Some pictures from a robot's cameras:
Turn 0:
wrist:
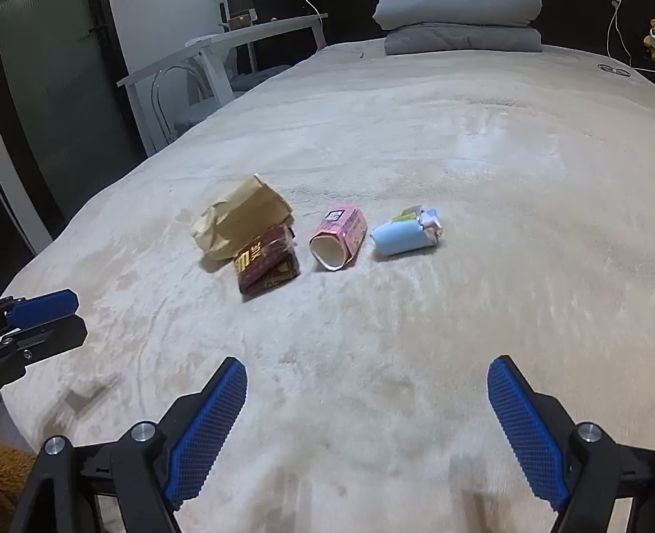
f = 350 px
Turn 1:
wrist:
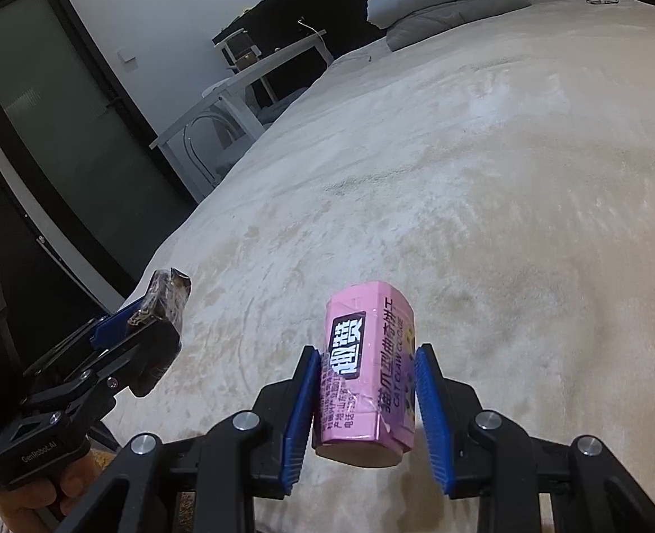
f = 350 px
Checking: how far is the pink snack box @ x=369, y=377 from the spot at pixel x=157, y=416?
33.2 centimetres

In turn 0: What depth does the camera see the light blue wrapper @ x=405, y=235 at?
23.9 centimetres

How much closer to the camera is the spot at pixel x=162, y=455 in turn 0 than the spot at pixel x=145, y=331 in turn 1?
7.6 centimetres

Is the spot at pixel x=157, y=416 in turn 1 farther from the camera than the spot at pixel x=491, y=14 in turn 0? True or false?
false

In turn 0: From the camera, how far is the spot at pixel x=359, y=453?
17.1 centimetres

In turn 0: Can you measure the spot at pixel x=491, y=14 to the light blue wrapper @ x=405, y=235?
128.8 centimetres

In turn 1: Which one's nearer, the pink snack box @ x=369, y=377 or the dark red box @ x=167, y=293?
the pink snack box

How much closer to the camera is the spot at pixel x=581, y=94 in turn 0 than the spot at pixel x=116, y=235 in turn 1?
85.0 centimetres

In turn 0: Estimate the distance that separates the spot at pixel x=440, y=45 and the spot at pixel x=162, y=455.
141.8 centimetres

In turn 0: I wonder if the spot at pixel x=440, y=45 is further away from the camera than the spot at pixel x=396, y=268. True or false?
true

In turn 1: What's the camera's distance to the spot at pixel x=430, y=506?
14.8 centimetres

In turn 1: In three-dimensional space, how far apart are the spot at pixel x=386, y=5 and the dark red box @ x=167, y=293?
147.3 centimetres

